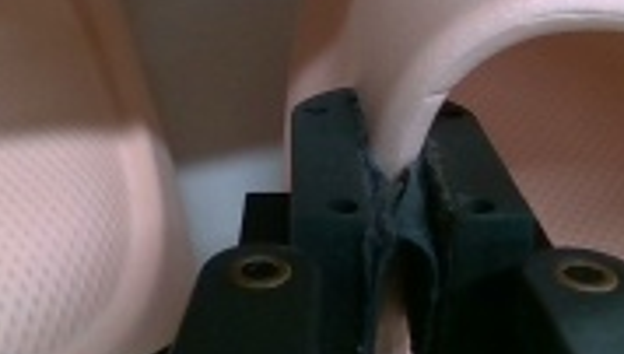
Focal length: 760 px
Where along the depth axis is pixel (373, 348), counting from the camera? 3.2 in
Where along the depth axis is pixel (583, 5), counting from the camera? 3.5 in
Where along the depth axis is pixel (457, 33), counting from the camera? 3.6 in
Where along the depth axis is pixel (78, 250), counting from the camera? 4.8 in
